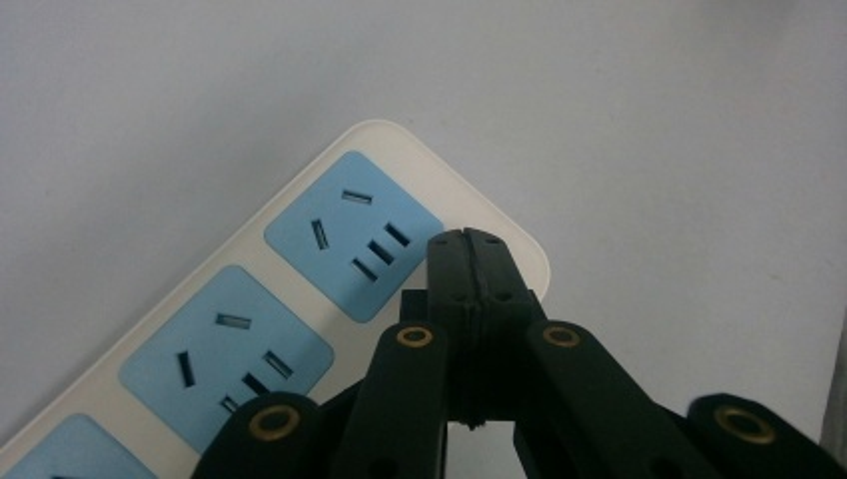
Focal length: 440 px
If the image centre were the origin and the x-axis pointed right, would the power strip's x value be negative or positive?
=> Negative
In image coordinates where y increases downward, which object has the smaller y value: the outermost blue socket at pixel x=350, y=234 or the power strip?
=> The outermost blue socket
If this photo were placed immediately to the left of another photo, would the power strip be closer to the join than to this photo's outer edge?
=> No
